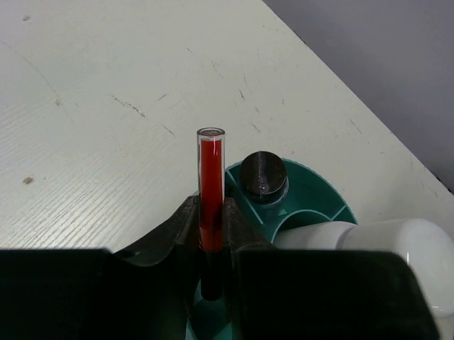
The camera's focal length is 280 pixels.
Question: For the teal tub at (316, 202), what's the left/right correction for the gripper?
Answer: right by 8.1 centimeters

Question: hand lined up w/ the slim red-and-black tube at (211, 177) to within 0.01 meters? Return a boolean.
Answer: false

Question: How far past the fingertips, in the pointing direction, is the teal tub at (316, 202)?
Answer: 4.2 centimeters

